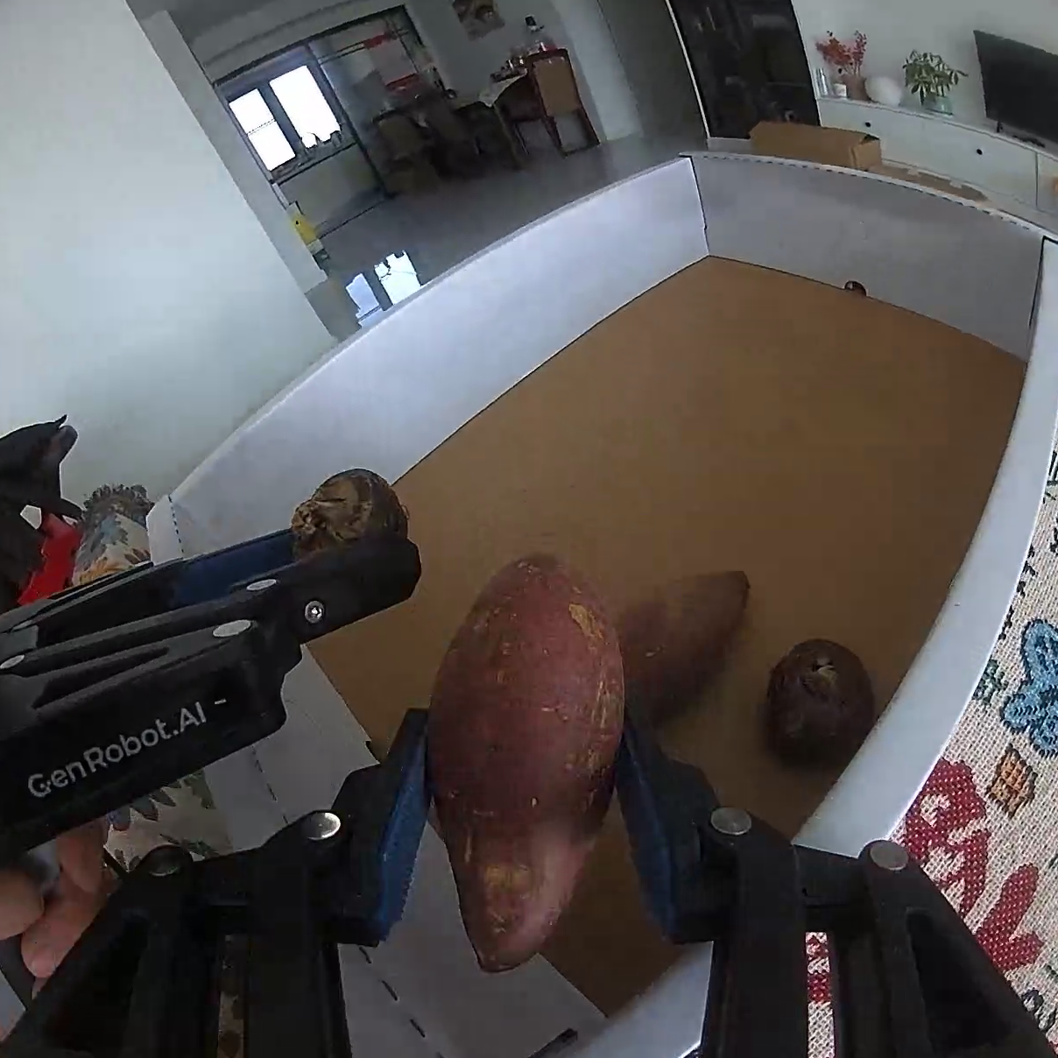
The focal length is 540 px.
Is the sweet potato at <530, 684>'s pixel column index in the image lower than the brown round fruit at <817, 692>'s?
Yes
Sweeping a vertical line from the image's left edge toward its right, would it reach the sweet potato at <530, 684> before the brown round fruit at <817, 692>?
Yes
Would the brown round fruit at <817, 692> need a longer hook than the sweet potato at <530, 684> to pull it in to the camera?
Yes
If two balls were rolled at equal speed straight from the camera, one to the sweet potato at <530, 684> and one to the brown round fruit at <817, 692>, which object would be hit later, the brown round fruit at <817, 692> or the sweet potato at <530, 684>?
The brown round fruit
